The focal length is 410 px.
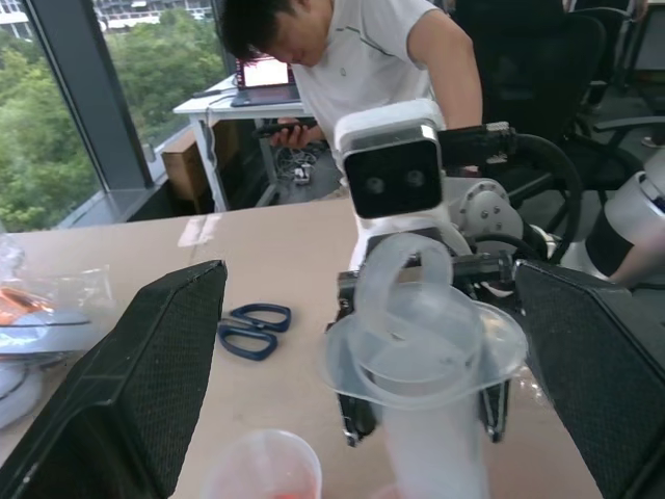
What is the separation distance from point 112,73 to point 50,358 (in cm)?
117.8

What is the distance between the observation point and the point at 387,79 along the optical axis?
973 mm

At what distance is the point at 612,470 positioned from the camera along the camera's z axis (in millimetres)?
67

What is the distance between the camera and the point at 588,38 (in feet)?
2.884

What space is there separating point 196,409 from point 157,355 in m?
0.021

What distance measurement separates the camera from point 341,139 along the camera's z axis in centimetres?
19.1

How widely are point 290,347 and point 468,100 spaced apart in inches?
24.83

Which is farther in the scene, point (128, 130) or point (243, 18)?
point (128, 130)

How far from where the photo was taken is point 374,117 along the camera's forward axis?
0.637 ft

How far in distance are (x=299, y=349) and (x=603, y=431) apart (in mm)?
381

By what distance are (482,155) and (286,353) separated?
294 mm

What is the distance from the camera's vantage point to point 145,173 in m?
1.474

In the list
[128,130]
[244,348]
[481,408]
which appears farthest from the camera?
[128,130]

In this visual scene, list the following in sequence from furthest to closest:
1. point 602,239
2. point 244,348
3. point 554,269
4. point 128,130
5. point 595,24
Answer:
point 128,130 > point 595,24 > point 244,348 > point 602,239 > point 554,269

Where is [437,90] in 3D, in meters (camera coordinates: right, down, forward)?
(0.217, -0.334, 0.841)

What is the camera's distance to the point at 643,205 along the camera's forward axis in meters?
0.301

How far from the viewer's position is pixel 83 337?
0.425 metres

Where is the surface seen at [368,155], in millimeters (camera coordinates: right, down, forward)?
(15, -42, 175)

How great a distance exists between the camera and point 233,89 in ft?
5.216

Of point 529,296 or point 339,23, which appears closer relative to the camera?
point 529,296

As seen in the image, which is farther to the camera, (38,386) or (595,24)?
(595,24)

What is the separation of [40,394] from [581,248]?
0.520m

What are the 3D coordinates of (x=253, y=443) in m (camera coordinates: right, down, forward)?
(-0.055, 0.131, 0.286)
